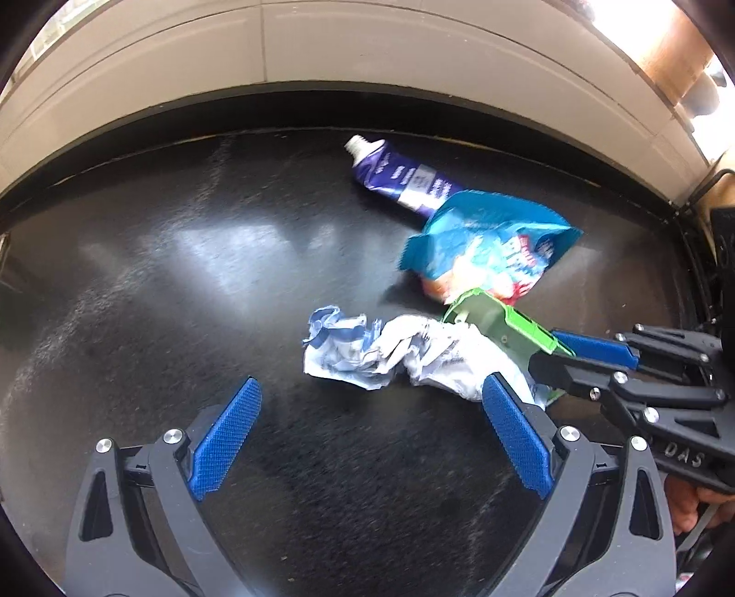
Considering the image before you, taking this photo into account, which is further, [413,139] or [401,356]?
[413,139]

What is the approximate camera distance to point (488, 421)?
140 millimetres

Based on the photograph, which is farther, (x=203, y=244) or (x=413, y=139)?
(x=413, y=139)

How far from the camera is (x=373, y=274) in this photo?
6.40 inches

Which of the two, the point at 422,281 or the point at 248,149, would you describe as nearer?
the point at 422,281

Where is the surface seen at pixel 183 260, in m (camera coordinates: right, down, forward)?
(-0.116, -0.024, 0.149)

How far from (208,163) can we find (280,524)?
0.25 metres

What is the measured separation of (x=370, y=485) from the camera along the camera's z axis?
0.394ft

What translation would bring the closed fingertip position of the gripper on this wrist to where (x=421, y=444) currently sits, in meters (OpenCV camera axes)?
(0.027, 0.041, 0.001)

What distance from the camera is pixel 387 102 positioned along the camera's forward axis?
188 mm

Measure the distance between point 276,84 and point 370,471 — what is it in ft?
0.90

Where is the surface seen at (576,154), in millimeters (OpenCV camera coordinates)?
(230, -160, 218)

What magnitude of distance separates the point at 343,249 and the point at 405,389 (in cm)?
8.7

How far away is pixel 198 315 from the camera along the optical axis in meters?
0.14

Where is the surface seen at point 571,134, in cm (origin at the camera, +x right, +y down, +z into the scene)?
(22.1, -17.8, 20.9)

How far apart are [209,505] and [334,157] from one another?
0.799 feet

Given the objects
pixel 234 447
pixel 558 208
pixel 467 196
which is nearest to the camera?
pixel 234 447

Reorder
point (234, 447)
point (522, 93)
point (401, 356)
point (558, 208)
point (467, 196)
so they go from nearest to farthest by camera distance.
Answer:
1. point (234, 447)
2. point (401, 356)
3. point (467, 196)
4. point (522, 93)
5. point (558, 208)

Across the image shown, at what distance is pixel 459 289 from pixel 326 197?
104mm

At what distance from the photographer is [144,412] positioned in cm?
11.3

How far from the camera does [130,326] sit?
0.13m

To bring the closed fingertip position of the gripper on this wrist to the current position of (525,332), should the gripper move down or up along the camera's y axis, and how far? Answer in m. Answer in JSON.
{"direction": "up", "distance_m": 0.019}

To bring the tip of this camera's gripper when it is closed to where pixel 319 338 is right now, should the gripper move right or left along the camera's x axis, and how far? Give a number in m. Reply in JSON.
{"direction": "left", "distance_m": 0.020}

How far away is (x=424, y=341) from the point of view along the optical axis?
0.387 feet

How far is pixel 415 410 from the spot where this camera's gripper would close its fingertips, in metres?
0.04

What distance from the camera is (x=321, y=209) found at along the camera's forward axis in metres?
0.17

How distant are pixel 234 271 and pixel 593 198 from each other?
1.228 feet
